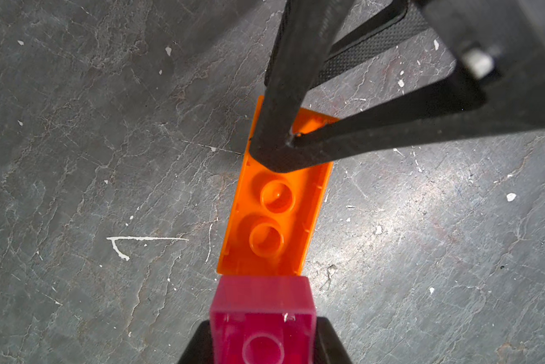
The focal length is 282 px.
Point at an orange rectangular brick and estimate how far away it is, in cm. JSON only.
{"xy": [272, 218], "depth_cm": 10.6}
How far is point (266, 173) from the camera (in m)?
0.105
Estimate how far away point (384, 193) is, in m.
0.232
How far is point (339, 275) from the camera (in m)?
0.244
